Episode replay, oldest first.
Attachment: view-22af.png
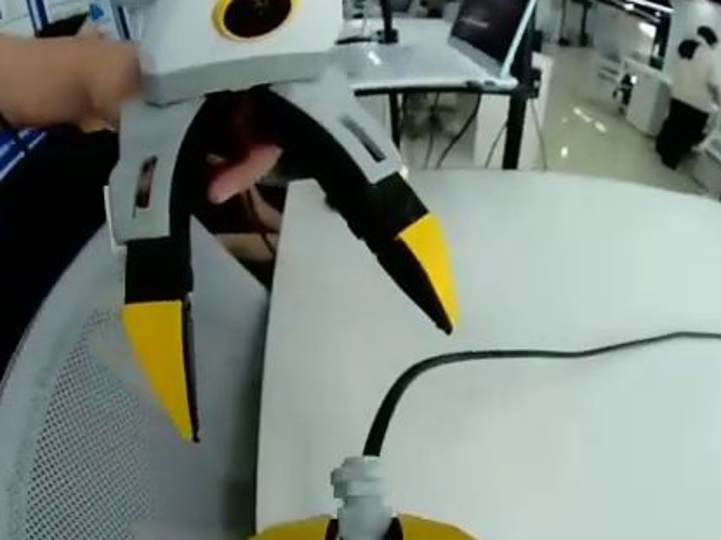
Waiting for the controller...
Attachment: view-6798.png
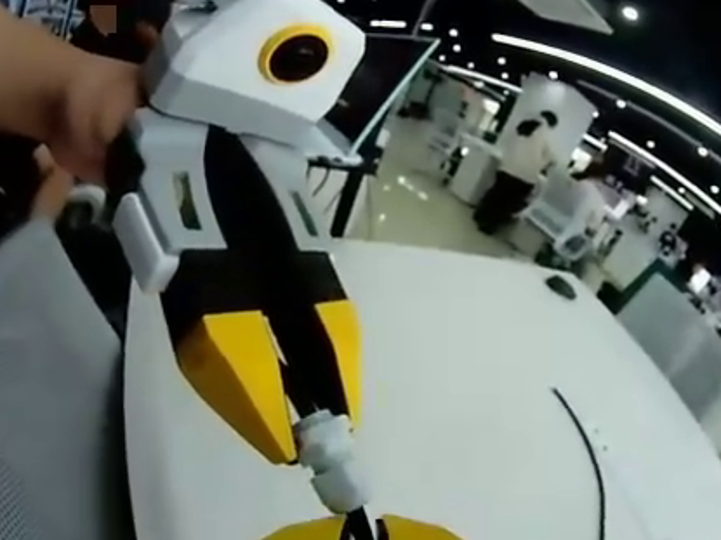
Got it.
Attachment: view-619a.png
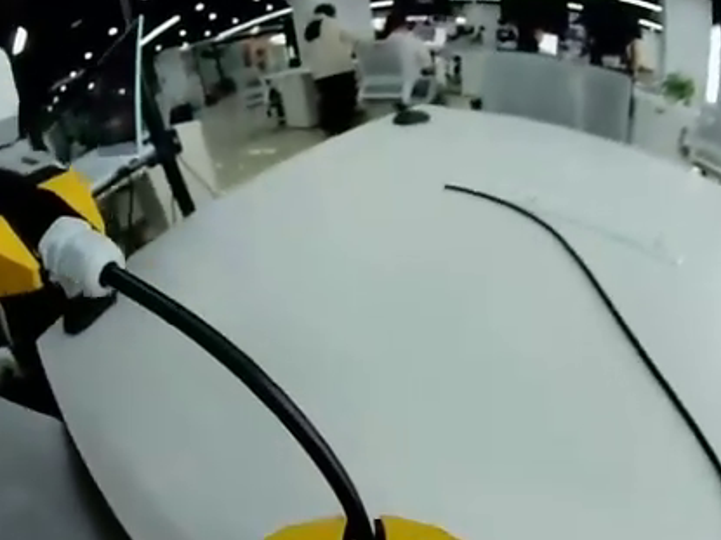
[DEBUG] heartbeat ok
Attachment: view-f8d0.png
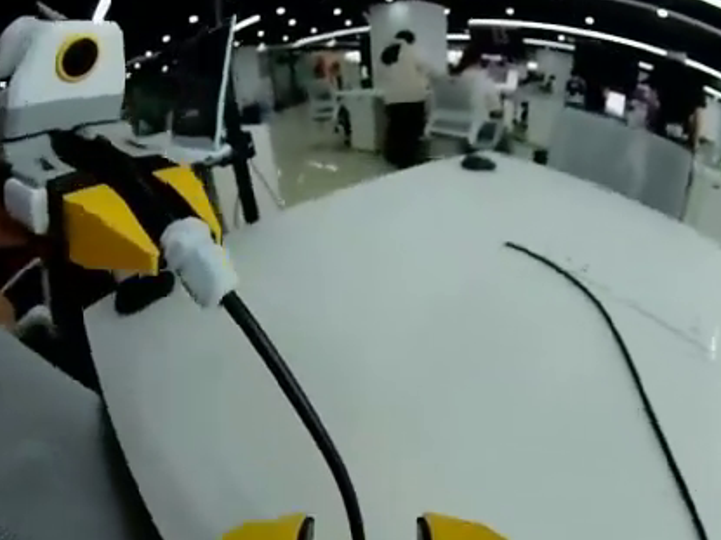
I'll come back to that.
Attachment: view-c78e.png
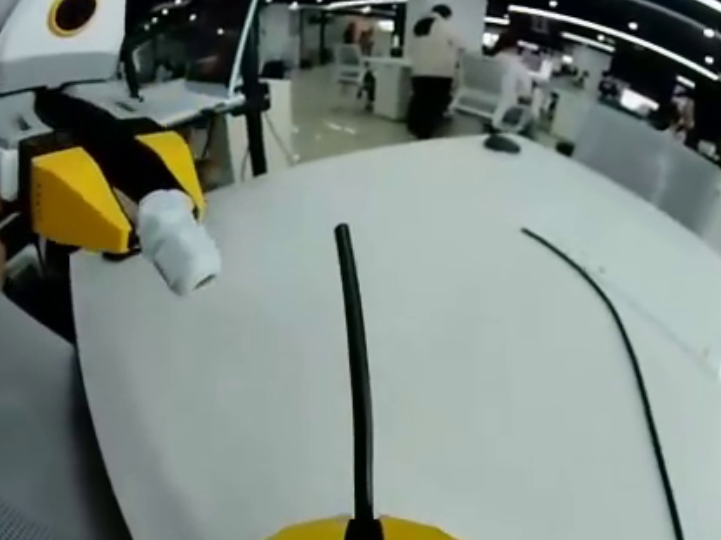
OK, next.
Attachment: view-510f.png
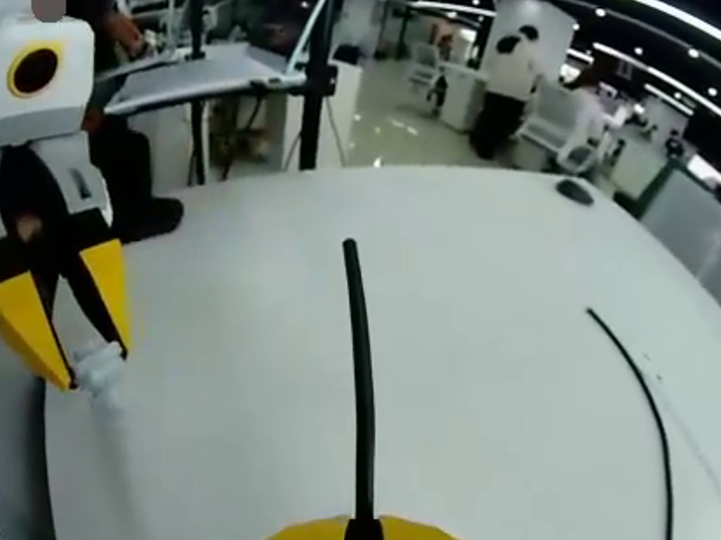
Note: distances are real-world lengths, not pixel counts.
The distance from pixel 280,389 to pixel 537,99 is 303.8 centimeters.
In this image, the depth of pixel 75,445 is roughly 17.8 centimeters.
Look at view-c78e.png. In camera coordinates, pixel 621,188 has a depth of 83.1 centimeters.
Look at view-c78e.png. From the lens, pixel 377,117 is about 415.0 centimeters away.
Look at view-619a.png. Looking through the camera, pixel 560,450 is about 20.4 centimeters away.
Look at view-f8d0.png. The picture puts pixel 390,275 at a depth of 48.5 centimeters.
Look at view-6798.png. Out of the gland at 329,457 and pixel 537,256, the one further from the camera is pixel 537,256.
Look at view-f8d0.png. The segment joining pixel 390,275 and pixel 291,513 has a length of 32.7 centimeters.
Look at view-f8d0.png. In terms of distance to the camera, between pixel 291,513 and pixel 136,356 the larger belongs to pixel 136,356.
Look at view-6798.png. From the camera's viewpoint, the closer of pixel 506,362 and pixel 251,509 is pixel 251,509.
